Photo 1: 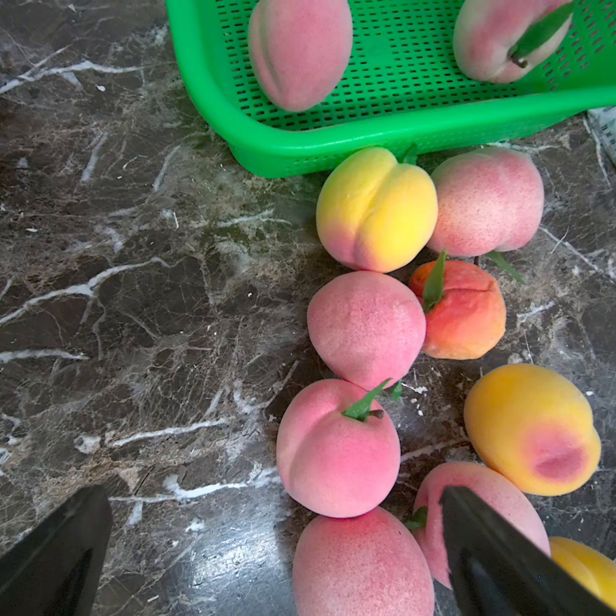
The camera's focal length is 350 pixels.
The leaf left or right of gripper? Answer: Right
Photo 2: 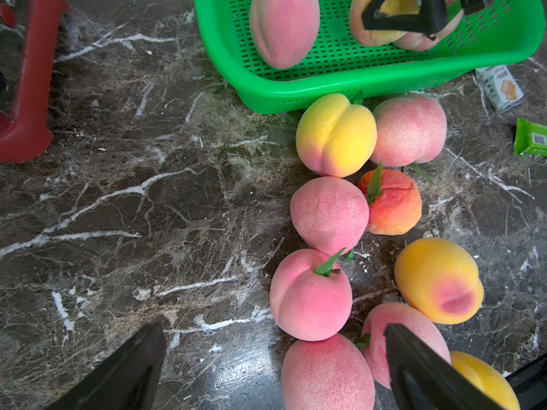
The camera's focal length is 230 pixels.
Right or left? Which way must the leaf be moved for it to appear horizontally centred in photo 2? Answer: Left
